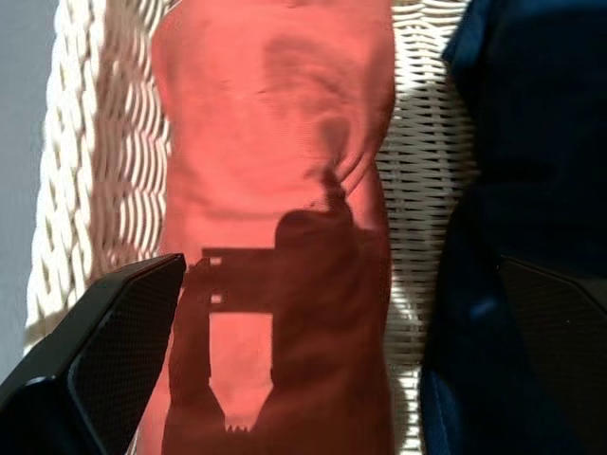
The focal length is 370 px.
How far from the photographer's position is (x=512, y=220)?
151mm

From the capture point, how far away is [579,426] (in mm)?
79

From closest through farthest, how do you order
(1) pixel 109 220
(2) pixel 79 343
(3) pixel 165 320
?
(2) pixel 79 343, (3) pixel 165 320, (1) pixel 109 220

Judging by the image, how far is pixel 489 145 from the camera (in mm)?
162

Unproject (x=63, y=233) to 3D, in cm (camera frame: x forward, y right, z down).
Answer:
(11.8, -7.7, 0.1)

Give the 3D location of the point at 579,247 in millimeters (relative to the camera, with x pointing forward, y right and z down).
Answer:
(140, 106, 6)

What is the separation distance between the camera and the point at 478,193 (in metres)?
0.163

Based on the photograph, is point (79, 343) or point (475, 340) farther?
point (475, 340)

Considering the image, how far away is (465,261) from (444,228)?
0.026 meters

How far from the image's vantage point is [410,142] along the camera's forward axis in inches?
7.60

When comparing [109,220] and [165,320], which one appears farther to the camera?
[109,220]

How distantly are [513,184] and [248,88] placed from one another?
0.113 m

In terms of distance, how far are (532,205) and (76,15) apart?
186 mm

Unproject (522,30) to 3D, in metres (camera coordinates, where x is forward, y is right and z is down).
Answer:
(0.152, 0.091, -0.083)

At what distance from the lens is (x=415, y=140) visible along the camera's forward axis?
0.635 ft

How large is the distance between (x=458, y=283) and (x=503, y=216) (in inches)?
1.34

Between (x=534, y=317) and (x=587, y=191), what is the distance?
0.072 metres

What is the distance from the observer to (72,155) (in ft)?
0.401

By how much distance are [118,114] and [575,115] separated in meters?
0.174

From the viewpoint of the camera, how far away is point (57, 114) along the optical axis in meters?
0.125

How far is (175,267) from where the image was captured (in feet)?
0.333

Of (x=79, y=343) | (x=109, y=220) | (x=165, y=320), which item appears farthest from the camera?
(x=109, y=220)
